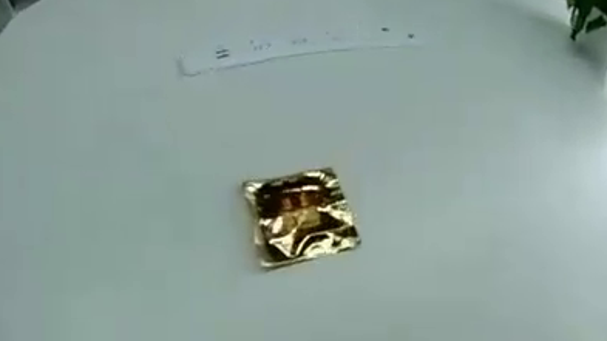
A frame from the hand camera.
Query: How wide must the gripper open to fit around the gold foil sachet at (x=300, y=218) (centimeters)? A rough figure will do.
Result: About 6 centimeters.
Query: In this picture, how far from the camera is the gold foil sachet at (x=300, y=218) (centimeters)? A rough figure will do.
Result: Its depth is about 21 centimeters.
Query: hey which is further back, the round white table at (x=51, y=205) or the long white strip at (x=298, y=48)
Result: The long white strip, I'd say.
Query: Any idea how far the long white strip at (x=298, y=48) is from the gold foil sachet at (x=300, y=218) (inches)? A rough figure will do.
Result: Roughly 8 inches in a straight line.
